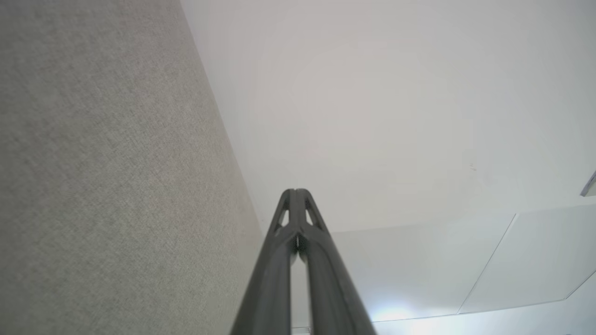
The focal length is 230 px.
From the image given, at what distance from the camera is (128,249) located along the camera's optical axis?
0.570 feet

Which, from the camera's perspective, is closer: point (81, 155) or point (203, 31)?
point (81, 155)

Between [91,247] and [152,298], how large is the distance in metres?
0.077

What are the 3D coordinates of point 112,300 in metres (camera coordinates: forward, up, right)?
(0.158, -0.101, -0.131)

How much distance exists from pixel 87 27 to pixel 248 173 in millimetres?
569

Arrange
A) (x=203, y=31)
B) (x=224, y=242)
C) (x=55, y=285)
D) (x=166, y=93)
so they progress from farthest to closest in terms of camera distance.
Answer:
1. (x=203, y=31)
2. (x=224, y=242)
3. (x=166, y=93)
4. (x=55, y=285)

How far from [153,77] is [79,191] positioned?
0.438 ft

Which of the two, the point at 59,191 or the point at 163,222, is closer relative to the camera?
the point at 59,191

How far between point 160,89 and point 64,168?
0.129 m

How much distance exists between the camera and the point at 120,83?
185 millimetres

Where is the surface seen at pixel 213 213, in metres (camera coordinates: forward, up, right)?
(0.314, -0.074, -0.113)

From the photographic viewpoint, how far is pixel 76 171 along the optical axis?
14.3cm

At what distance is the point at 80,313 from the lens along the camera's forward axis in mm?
137

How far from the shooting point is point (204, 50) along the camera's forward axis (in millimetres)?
516

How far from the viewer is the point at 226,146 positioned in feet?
1.324

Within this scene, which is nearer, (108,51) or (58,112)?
(58,112)

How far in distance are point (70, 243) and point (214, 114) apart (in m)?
0.268

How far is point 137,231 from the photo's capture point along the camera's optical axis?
0.601 feet

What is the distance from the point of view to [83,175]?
0.146m

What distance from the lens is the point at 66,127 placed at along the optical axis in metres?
0.139

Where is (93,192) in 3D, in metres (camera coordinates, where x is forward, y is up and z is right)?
(0.152, -0.022, -0.137)

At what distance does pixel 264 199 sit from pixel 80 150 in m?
0.624

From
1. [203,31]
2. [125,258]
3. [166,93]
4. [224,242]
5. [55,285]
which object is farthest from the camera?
[203,31]
